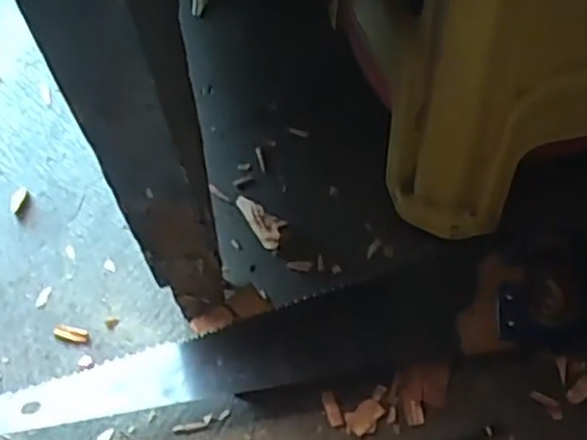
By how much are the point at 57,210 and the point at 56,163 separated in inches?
2.08

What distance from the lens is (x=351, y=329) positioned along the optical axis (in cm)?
59.2

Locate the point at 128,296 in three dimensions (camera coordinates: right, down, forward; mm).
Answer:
(-143, 67, 654)

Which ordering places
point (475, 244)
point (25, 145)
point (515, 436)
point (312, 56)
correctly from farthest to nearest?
point (312, 56) > point (25, 145) > point (475, 244) > point (515, 436)

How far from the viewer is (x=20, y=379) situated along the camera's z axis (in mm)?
616

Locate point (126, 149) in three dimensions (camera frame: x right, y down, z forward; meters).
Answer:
(-0.102, -0.043, 0.460)

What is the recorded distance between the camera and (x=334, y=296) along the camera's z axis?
1.991ft

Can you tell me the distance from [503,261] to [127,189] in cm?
31.9

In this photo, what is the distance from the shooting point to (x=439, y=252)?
0.633m

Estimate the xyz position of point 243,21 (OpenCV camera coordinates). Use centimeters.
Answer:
(-5.6, -22.6, 83.8)

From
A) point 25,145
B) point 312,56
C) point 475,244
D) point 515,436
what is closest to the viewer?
point 515,436

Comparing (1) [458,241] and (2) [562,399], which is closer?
(2) [562,399]

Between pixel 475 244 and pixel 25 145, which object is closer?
pixel 475 244

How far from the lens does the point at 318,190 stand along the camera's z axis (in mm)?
684

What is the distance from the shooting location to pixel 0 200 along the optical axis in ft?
2.345

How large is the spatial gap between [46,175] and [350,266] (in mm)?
308

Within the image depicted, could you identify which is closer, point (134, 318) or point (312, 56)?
point (134, 318)

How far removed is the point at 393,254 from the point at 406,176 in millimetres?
70

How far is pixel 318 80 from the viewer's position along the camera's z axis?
2.692ft

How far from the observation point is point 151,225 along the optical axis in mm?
520

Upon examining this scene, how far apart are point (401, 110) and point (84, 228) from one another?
1.024ft

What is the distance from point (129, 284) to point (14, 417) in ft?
0.483

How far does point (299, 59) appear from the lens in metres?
0.826
